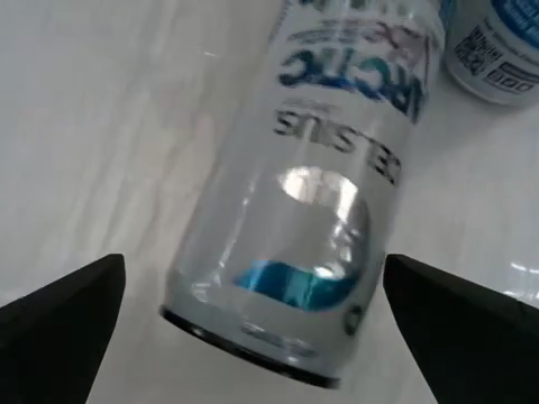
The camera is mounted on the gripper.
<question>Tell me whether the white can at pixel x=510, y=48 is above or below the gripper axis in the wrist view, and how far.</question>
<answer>Moving 6.4 centimeters up aligns it.</answer>
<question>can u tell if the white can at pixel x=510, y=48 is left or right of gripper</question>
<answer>Confirmed: right.</answer>
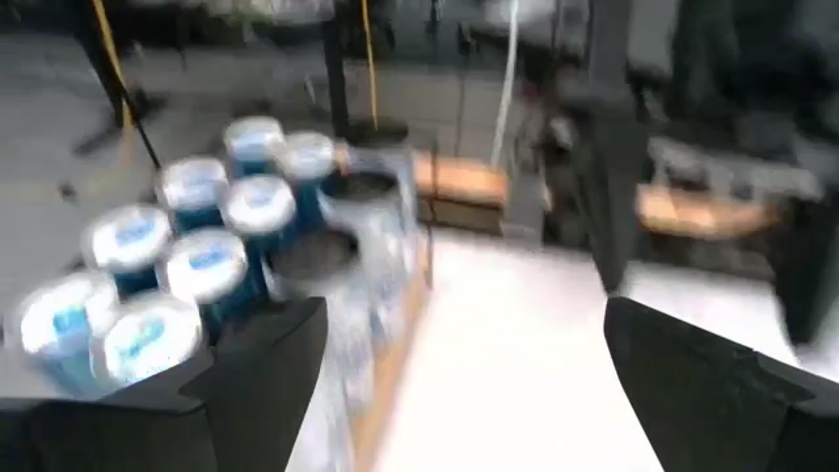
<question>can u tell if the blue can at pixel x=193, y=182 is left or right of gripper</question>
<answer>Confirmed: left.</answer>
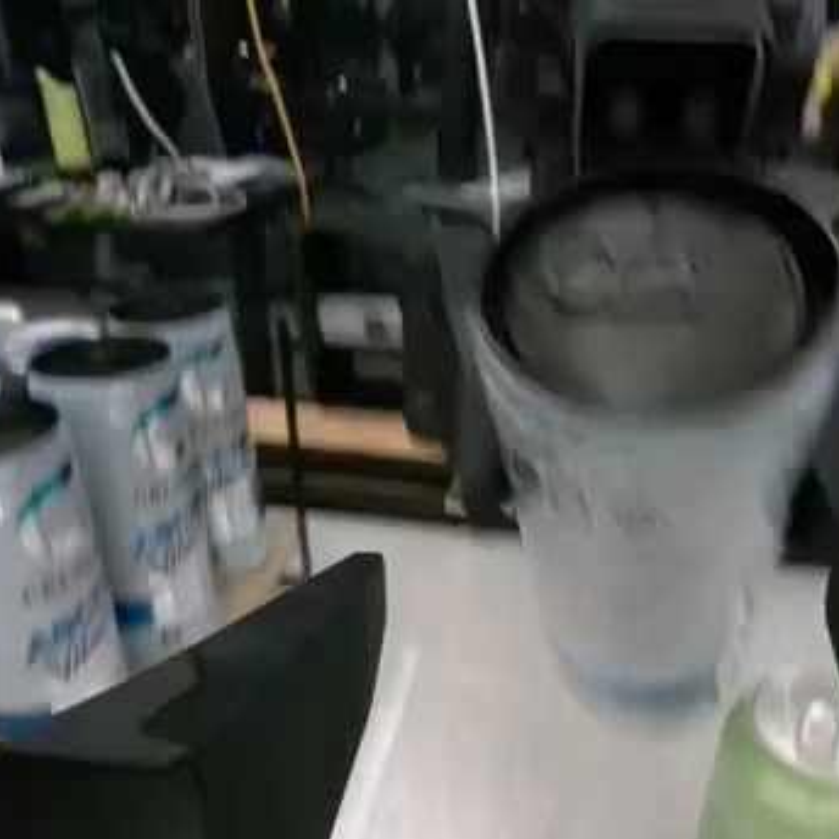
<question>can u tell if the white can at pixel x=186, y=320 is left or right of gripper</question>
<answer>Confirmed: left.</answer>
